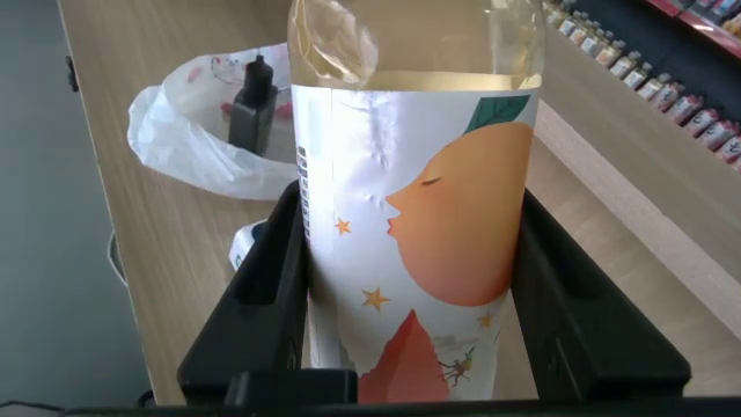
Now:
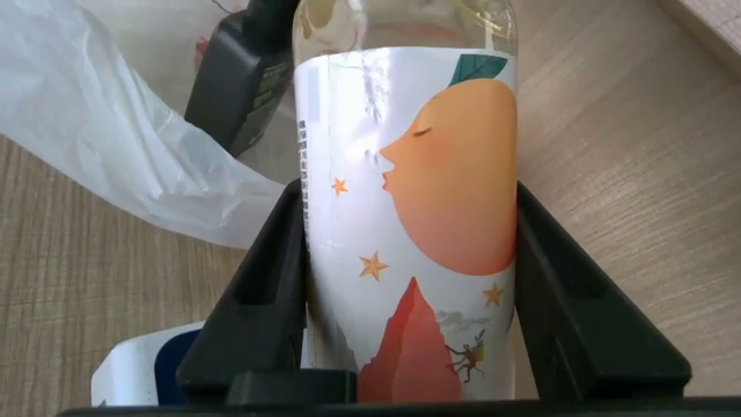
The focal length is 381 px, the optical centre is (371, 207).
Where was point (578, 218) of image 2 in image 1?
hidden
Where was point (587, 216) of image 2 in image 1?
hidden
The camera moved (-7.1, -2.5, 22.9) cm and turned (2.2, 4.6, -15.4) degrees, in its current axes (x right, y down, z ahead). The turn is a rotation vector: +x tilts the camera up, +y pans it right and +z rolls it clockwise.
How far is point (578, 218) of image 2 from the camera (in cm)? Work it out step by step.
Same point in image 1: hidden, so can't triangulate
Estimated depth ≈ 35.9 cm
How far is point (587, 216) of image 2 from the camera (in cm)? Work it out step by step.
Same point in image 1: hidden, so can't triangulate
Estimated depth ≈ 35.4 cm
